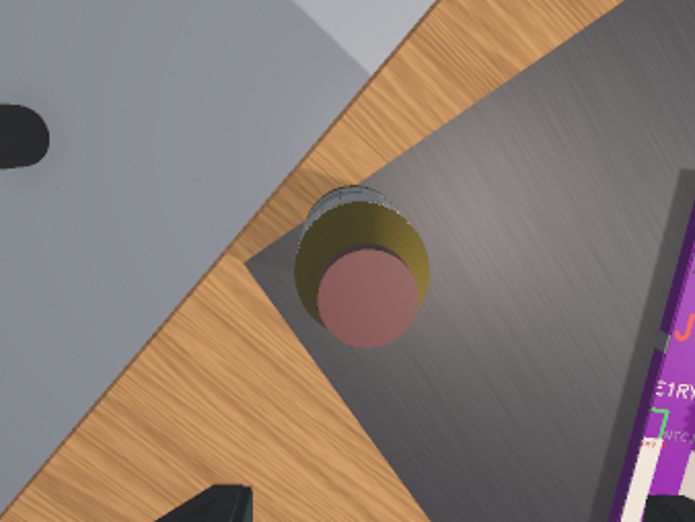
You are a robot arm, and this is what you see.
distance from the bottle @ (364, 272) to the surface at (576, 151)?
approx. 0.174 m
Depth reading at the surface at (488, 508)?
approx. 0.377 m
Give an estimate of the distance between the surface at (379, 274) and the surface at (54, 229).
approx. 1.048 m
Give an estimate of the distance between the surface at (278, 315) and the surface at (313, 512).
approx. 0.110 m
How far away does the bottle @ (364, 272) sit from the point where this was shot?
approx. 0.215 m
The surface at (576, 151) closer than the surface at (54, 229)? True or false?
true
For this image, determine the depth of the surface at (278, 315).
approx. 0.357 m
